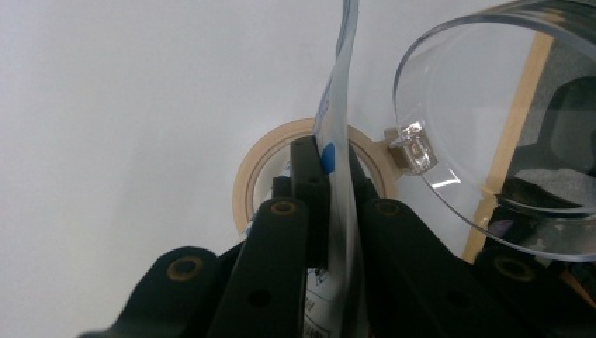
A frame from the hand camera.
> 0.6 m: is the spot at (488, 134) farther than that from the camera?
No.
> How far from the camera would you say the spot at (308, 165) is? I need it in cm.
About 9.7 cm.
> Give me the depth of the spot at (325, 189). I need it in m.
About 0.086 m.
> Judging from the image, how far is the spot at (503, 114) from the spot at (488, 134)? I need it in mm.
About 21 mm.
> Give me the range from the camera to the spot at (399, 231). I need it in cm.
About 7.0 cm.
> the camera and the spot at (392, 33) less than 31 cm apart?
Yes.
